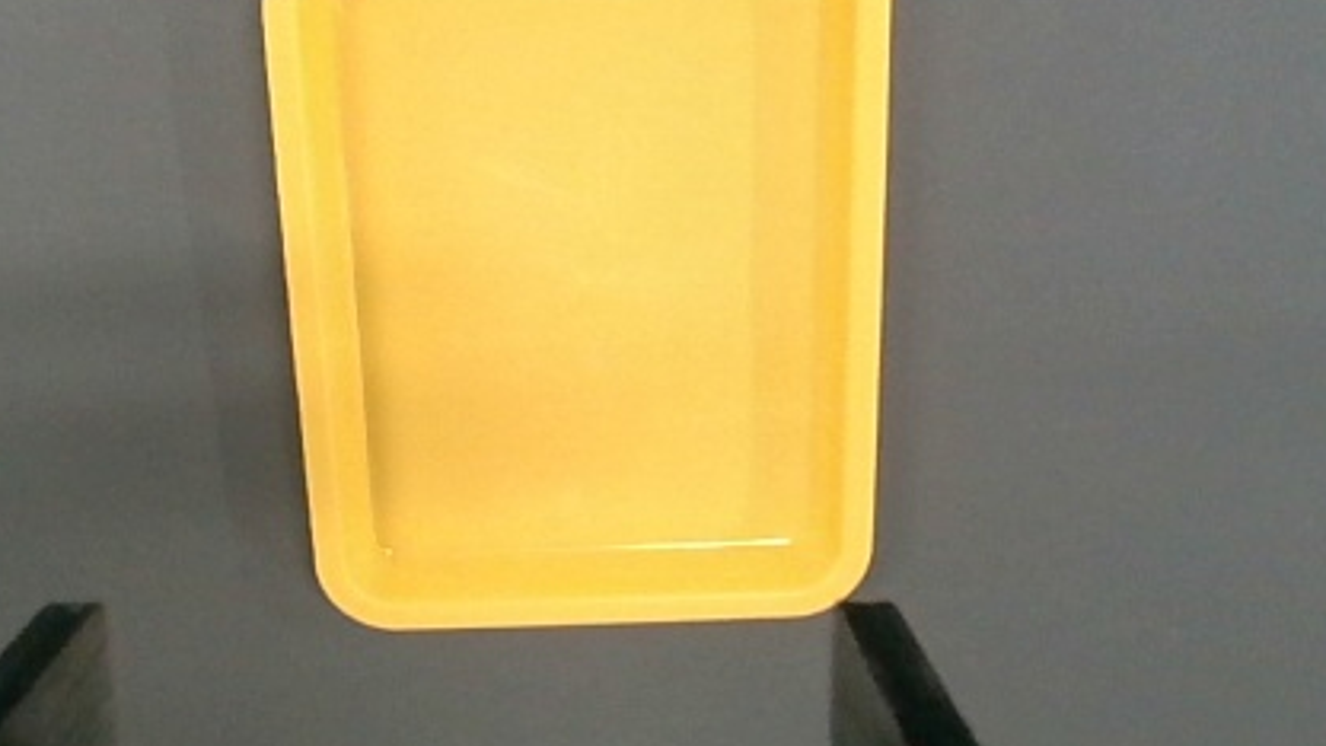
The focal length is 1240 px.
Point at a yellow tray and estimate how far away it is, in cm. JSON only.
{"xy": [578, 141], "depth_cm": 56.2}
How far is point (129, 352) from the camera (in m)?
0.592
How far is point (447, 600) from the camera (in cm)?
60.1
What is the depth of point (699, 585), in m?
0.602
